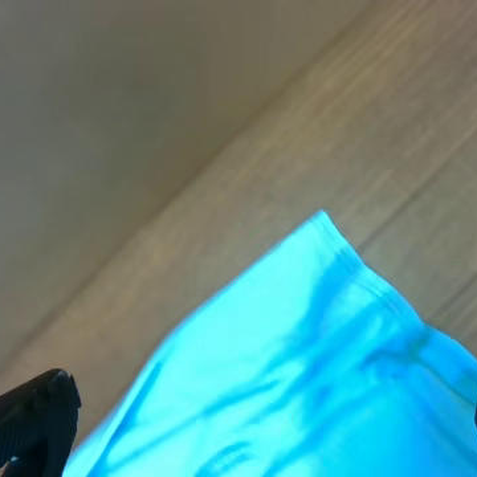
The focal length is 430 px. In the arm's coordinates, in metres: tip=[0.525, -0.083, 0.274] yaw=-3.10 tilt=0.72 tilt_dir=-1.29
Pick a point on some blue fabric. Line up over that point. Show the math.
Blue fabric: pixel (302, 383)
Spot straight below the gripper: (345, 364)
Error right in the picture ≈ -0.037 m
Error up in the picture ≈ -0.016 m
Picture right, in the arm's axes = (cos(yaw), sin(yaw)) = (cos(-3.10), sin(-3.10)) = (-0.999, -0.042)
Picture up, in the arm's axes = (-sin(yaw), cos(yaw)) = (0.042, -0.999)
Move = error right · picture right + error up · picture up = -0.037 · (-0.999, -0.042) + (-0.016) · (0.042, -0.999) = (0.036, 0.018) m
Goal = tip + move = (0.525, -0.083) + (0.036, 0.018) = (0.561, -0.065) m
Length of the move = √(0.036² + 0.018²) = 0.040 m
Already lined up (within 0.02 m)? 0.040 ≥ 0.02, so no
